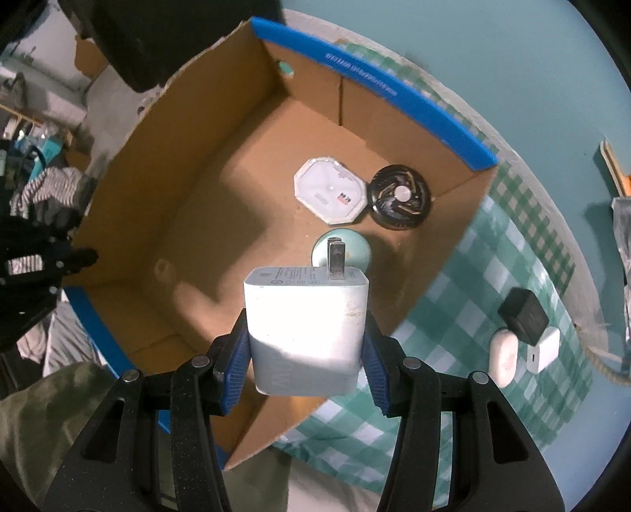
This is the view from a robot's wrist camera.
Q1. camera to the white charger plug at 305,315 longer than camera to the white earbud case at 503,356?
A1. no

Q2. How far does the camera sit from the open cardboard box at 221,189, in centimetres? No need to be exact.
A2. 24

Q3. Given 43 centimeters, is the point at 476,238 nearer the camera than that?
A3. yes

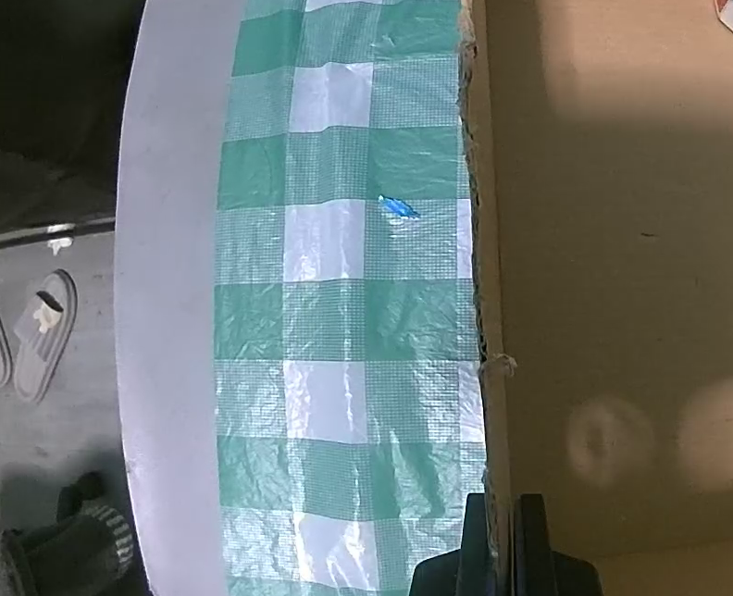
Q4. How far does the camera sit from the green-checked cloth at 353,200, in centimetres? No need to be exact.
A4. 21

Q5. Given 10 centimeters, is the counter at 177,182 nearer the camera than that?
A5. no

